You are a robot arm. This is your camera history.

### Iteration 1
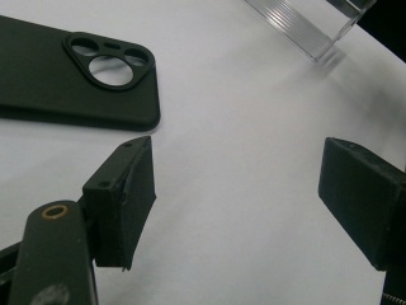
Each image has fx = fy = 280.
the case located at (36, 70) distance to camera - 6.7 in
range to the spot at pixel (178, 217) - 6.5 in
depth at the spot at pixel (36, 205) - 5.5 in

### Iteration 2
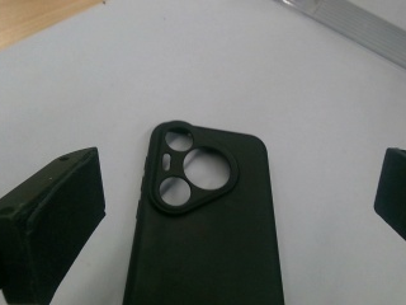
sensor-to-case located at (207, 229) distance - 5.8 in
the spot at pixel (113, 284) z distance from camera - 5.3 in
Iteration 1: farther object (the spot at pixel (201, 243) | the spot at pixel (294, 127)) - the spot at pixel (294, 127)

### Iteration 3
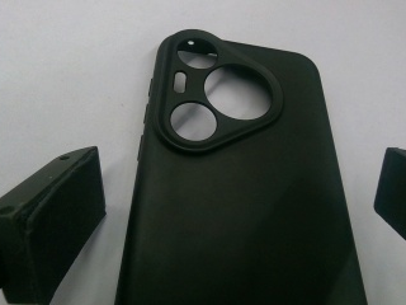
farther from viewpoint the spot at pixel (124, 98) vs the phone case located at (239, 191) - the spot at pixel (124, 98)
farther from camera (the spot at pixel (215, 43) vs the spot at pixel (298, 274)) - the spot at pixel (215, 43)
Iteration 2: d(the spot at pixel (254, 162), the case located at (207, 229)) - 2.2 in

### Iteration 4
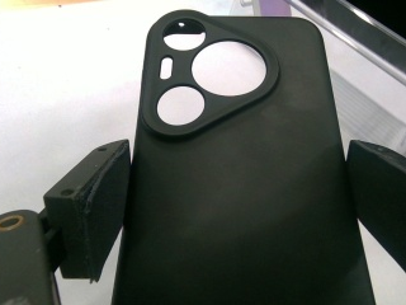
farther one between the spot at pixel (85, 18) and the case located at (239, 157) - the spot at pixel (85, 18)
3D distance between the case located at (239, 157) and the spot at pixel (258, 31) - 2.1 in
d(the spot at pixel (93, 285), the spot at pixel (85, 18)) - 10.3 in
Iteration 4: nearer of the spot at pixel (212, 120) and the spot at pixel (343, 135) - the spot at pixel (212, 120)
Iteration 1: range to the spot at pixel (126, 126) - 7.0 in
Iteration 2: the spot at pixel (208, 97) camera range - 8.5 in
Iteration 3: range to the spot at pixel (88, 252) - 3.6 in
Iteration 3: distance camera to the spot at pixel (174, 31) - 5.7 in
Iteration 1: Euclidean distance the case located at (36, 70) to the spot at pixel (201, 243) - 5.7 in
